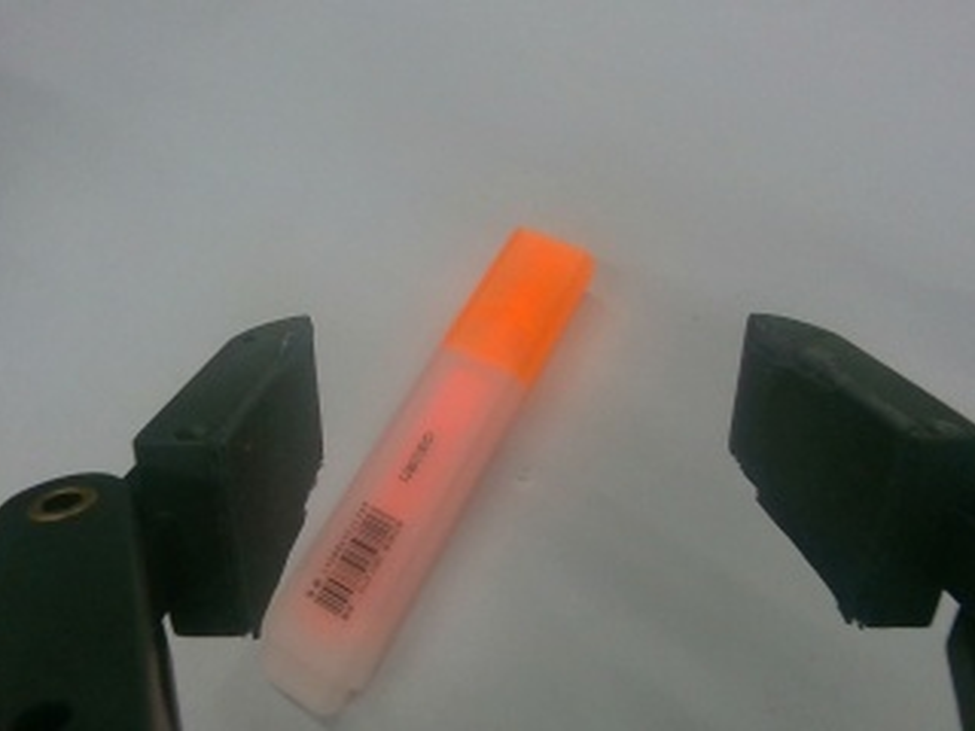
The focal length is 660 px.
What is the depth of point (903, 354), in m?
0.162
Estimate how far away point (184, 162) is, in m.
0.218
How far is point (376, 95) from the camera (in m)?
0.224
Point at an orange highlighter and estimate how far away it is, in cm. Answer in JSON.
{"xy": [339, 604], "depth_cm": 13.5}
